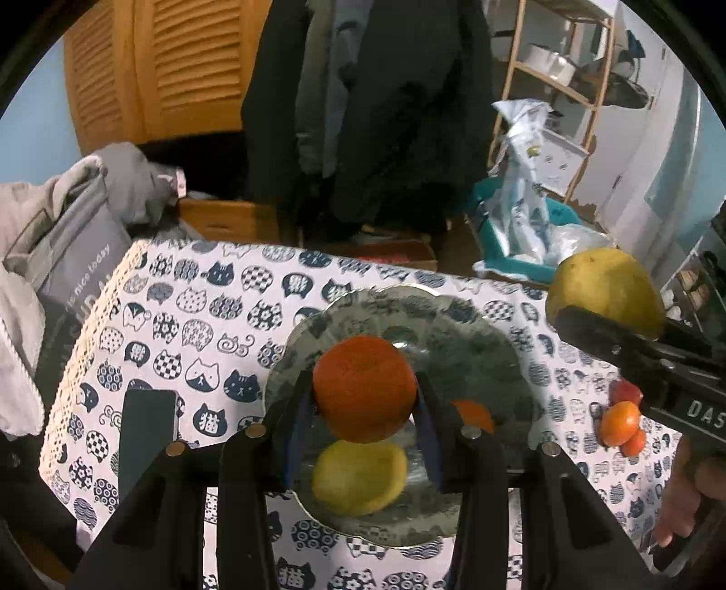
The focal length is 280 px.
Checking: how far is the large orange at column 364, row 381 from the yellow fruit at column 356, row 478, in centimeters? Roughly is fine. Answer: Just about 12 cm.
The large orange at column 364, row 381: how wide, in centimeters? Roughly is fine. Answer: 4 cm or so.
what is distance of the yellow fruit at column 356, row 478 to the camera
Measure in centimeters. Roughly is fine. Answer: 17 cm, roughly.
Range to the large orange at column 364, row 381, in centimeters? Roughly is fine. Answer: Maybe 10 cm.
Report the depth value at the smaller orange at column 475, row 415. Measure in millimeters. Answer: Somewhere near 212 mm.
